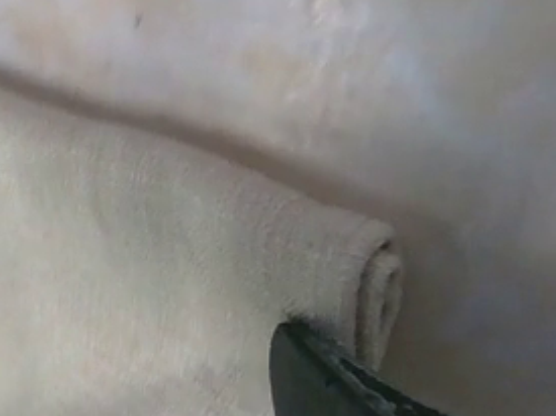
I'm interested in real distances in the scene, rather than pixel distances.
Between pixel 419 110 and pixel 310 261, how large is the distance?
29 millimetres

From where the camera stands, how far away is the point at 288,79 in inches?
5.63

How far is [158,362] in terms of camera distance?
0.17 meters

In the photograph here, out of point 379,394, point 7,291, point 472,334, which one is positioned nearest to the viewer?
point 379,394

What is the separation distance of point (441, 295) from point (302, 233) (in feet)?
0.07

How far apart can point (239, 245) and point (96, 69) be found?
4.7 centimetres

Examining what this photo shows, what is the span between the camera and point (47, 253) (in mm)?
186

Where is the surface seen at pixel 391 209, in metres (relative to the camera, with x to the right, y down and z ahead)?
(0.016, 0.000, 0.138)

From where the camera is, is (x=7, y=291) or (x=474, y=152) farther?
(x=7, y=291)

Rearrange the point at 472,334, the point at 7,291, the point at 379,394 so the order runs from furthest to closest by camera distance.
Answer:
the point at 7,291, the point at 472,334, the point at 379,394

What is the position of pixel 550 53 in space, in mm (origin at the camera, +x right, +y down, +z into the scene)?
(33, -19, 119)

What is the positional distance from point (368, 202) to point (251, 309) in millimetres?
30

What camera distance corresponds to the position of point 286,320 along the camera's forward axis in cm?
14.9

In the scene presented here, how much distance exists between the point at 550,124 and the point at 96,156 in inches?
3.29

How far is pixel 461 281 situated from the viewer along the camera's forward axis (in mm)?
134

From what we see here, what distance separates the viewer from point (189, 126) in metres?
0.16

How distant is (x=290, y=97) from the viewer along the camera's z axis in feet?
0.47

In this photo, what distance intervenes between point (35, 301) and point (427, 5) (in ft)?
0.37

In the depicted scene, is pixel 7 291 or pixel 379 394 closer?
pixel 379 394

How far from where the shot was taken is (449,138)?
0.425ft

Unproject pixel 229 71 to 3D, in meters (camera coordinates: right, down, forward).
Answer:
(-0.009, -0.023, 0.149)

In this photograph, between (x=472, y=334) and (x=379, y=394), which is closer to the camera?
(x=379, y=394)

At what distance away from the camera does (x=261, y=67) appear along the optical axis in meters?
0.14
